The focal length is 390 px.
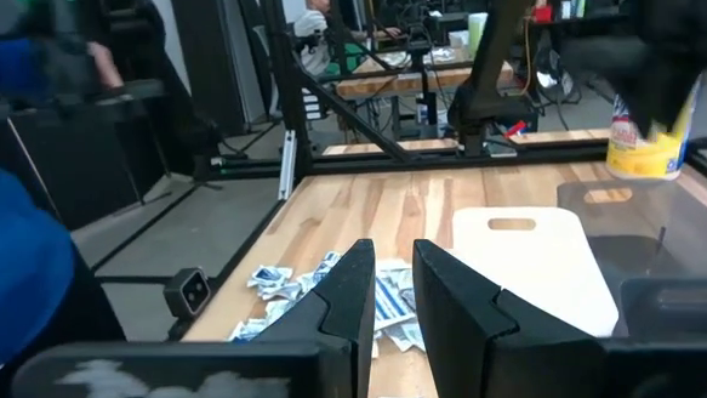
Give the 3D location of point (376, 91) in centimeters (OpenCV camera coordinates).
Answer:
(10.5, -48.6, 177.8)

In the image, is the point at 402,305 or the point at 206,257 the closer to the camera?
the point at 402,305

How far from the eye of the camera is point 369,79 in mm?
1826

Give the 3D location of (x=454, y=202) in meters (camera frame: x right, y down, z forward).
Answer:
(0.171, 0.005, 0.666)

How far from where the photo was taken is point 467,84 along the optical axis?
735 mm

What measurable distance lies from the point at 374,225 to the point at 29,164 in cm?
255.7

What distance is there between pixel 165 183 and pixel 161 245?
1.022 m

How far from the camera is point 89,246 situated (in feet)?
8.152

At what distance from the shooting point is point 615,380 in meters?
0.037

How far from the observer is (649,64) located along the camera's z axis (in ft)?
1.017

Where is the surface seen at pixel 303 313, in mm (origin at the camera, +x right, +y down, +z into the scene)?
(-8, 19, 67)

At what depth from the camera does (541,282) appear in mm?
359

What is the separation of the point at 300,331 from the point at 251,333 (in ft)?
1.393

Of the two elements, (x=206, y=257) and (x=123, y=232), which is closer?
(x=206, y=257)

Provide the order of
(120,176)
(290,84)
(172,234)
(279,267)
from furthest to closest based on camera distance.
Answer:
(120,176) > (172,234) > (290,84) > (279,267)

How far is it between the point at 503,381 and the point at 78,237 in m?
3.165

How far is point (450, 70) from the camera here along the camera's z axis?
1.738 m

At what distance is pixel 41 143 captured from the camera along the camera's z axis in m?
2.366

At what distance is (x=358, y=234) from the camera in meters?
0.617

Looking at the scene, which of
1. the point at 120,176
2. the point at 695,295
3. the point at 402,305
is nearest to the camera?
the point at 695,295

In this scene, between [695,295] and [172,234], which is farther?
[172,234]

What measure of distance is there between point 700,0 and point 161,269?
90.51 inches

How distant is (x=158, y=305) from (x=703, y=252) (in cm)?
200.3
